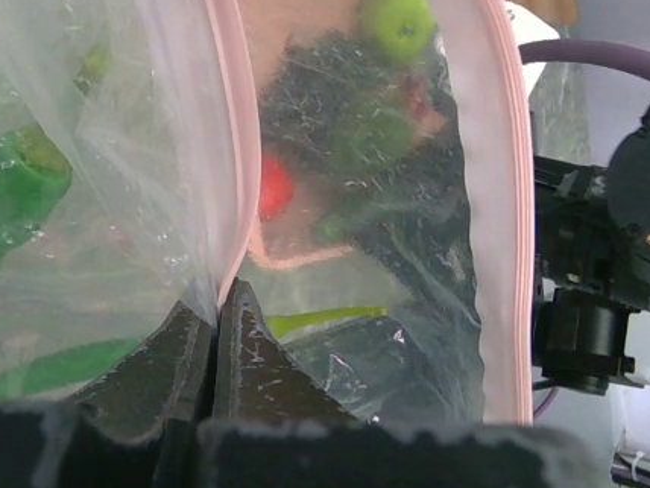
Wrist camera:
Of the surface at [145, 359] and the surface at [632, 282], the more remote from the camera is the surface at [632, 282].
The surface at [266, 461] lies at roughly 0.033 m from the camera.
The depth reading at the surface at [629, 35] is 0.801 m.
